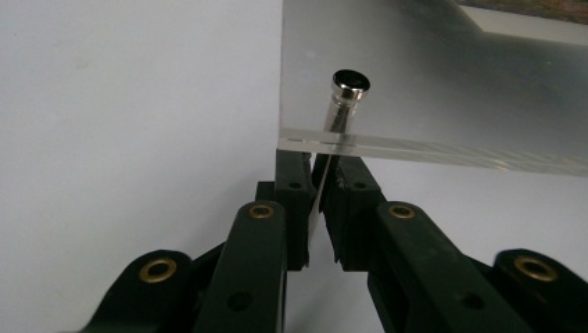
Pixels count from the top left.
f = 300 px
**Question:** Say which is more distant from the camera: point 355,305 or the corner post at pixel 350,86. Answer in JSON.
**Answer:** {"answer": "point 355,305"}

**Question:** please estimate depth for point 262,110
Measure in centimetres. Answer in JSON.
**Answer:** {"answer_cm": 14.6}

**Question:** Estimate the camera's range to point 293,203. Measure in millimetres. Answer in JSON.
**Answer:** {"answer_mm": 80}

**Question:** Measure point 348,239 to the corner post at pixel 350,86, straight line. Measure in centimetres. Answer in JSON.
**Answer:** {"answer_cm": 4.0}

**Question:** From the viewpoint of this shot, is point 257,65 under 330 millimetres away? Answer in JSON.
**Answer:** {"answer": true}

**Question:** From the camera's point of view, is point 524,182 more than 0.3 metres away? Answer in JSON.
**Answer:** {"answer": false}

